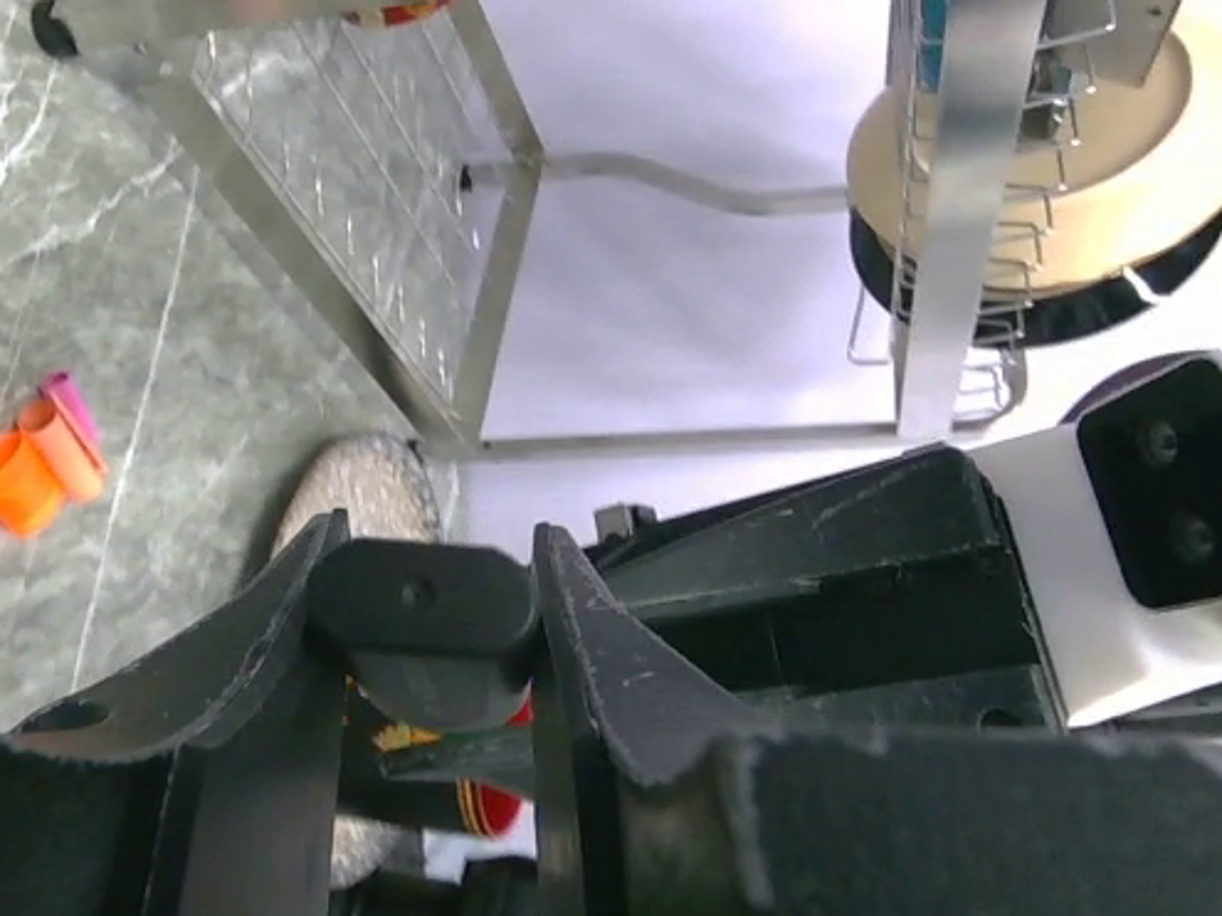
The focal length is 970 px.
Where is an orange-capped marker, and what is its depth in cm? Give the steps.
Pixel: (40, 420)
Edge pixels: (29, 403), (96, 495)
Apparent size = √((96 − 29)² + (495 − 403)²) = 114 px
Actual size ≈ 4.3 cm
Depth = focal length × actual size / apparent size = 970 × 4.3 / 114 = 36.6 cm
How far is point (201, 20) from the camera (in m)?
0.371
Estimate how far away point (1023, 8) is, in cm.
31.7
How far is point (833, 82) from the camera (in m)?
0.783
